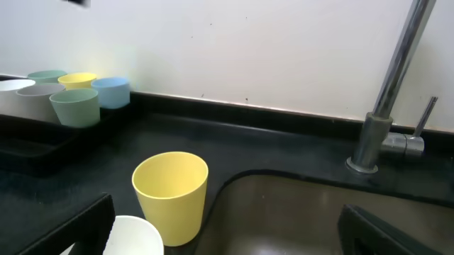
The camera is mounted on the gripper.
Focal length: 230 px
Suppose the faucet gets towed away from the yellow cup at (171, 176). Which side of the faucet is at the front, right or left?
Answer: Right
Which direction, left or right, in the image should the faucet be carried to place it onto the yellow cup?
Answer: Left
